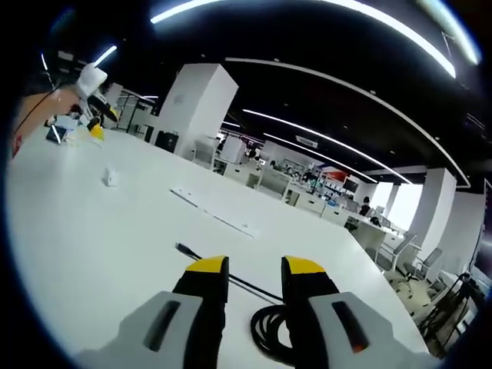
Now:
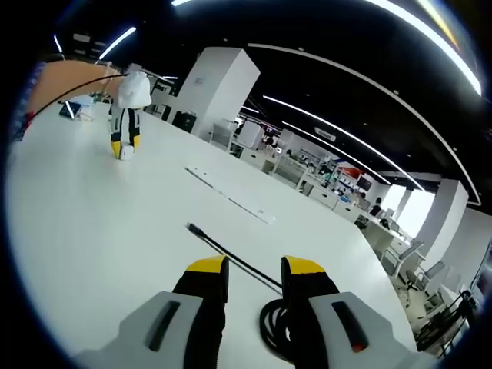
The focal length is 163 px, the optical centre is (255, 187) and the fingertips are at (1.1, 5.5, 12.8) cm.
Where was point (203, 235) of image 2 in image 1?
[191, 253]
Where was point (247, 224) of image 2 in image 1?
[233, 239]
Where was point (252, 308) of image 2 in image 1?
[242, 316]
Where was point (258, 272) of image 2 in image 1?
[246, 283]
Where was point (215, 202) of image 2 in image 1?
[201, 221]
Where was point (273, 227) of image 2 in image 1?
[259, 240]
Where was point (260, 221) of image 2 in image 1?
[246, 236]
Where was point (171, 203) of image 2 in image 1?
[159, 225]
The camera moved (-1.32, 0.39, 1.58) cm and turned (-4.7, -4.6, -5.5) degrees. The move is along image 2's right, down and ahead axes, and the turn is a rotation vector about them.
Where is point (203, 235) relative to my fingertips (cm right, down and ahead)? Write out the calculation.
In image 1: (191, 253)
Lens distortion: too large to triangulate
Estimated depth ≈ 22.9 cm
Right of the camera ≈ -7.8 cm
Down from the camera ≈ 7.3 cm
From the fingertips = (right, down, depth) - fingertips = (-7.8, 7.3, 22.9) - (1.1, 5.5, 12.8) = (-8.9, 1.8, 10.1) cm
Is that point where the fingertips would close? no
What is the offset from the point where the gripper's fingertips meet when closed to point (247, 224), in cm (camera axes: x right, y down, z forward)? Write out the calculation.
In image 1: (233, 239)
Lens distortion: small
Without the rotation = (233, 239) rotated by (4.7, 4.6, 5.5) degrees = (242, 223)
Disparity in x = 242 - 247 = -5 px, too small to triangulate
Estimated depth ≈ 33.2 cm
Right of the camera = (x - centre x) * depth / focal length = (247 - 255) * 33.2 / 163 = -1.6 cm
Down from the camera = (y - centre y) * depth / focal length = (224 - 187) * 33.2 / 163 = 7.5 cm
From the fingertips = (right, down, depth) - fingertips = (-1.6, 7.5, 33.2) - (1.1, 5.5, 12.8) = (-2.7, 2.0, 20.4) cm
Is that point where the fingertips would close? no
